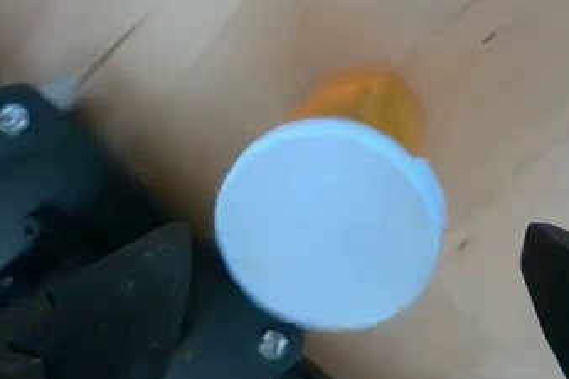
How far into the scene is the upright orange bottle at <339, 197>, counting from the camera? ~10.8cm
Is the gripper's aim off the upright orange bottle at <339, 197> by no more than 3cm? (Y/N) Y
